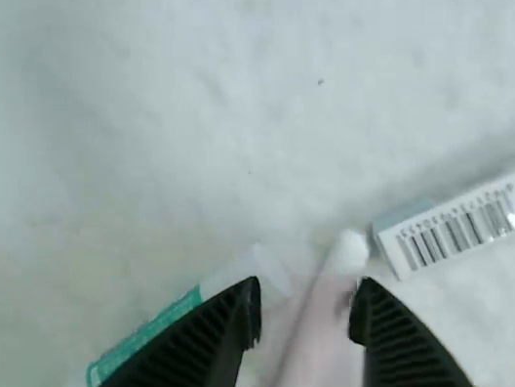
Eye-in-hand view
The 3D distance between the pale pink pen at pixel [300, 366] and the barcode label at pixel [476, 224] comes to 73mm.
A grasp on the barcode label at pixel [476, 224] requires a jaw opening of about 13mm.
Judging by eye, the barcode label at pixel [476, 224] is 127mm from the camera.
